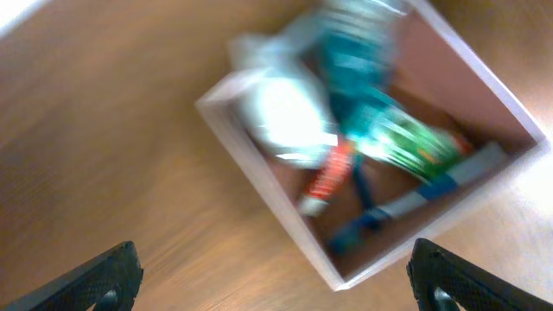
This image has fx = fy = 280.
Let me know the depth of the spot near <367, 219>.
about 31 cm
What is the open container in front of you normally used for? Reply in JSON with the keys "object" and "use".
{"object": "open box", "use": "holding and storing small items"}
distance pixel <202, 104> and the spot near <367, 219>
about 24 cm
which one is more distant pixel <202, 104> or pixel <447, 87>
pixel <202, 104>
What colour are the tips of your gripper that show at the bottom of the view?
The gripper tips are black.
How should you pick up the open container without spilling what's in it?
Grip it firmly by a side wall, keep it level and lift it slowly so that nothing tips out.
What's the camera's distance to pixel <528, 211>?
about 28 cm
